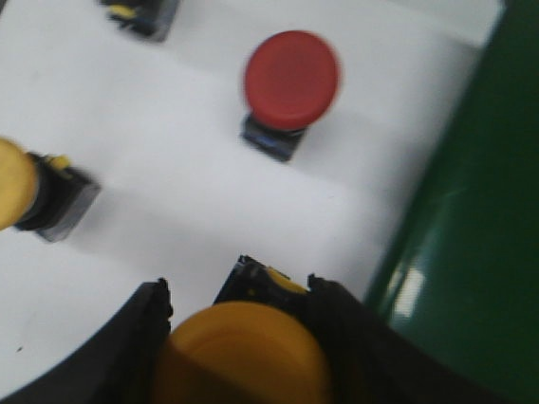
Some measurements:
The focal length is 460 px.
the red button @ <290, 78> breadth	3.6 centimetres
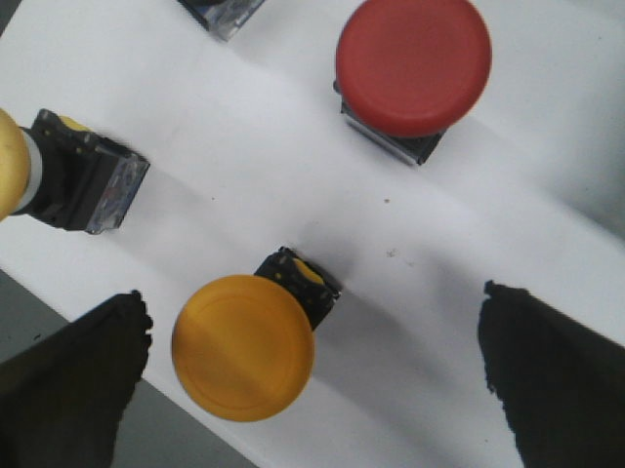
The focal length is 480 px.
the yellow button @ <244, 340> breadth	3.8 centimetres
